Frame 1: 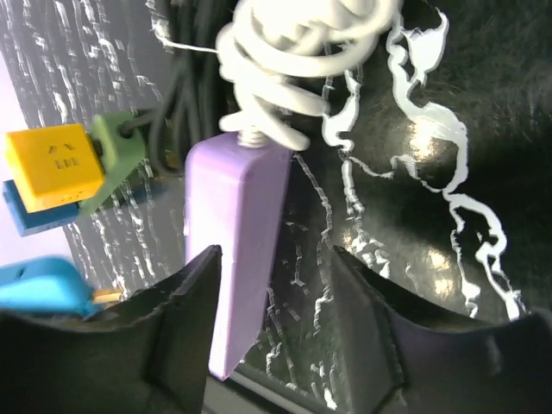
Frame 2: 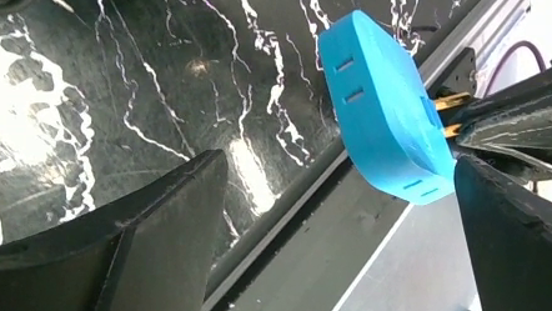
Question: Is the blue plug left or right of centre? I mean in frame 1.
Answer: left

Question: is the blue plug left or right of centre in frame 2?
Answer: right

